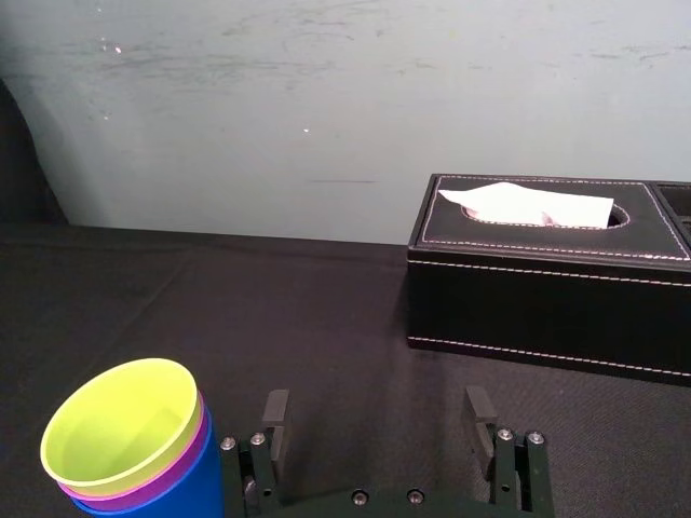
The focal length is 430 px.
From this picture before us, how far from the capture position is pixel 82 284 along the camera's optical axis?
46.1 centimetres

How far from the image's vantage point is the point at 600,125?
0.574m

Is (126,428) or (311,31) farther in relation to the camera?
(311,31)

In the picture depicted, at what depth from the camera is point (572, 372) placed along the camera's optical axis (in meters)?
0.307

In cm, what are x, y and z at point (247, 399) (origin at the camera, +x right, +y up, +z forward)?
(-7.6, -10.0, 31.5)

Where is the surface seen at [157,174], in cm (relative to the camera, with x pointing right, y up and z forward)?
(-38.1, 18.1, 83.6)

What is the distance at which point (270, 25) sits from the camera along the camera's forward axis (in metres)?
0.621

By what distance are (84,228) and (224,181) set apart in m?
0.283

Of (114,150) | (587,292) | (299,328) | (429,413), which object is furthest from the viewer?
(114,150)

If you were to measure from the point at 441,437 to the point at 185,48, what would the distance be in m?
0.691

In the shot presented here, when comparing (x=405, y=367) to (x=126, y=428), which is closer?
(x=126, y=428)

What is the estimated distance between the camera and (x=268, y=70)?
659 mm

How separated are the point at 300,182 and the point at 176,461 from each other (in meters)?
0.628

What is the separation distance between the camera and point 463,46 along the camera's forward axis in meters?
0.567

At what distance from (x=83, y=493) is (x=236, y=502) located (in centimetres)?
7.3

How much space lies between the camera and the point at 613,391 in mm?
291

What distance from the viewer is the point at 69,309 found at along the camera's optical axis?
0.426m

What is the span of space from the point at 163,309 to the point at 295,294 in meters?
0.129

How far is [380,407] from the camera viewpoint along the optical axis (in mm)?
299

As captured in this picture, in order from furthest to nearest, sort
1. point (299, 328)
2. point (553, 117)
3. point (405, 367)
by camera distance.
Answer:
point (553, 117) → point (299, 328) → point (405, 367)

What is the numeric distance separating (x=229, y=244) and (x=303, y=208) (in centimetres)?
30.3

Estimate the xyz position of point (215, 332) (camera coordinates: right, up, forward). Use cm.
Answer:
(-12.0, -6.0, 37.8)

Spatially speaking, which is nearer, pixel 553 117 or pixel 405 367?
pixel 405 367
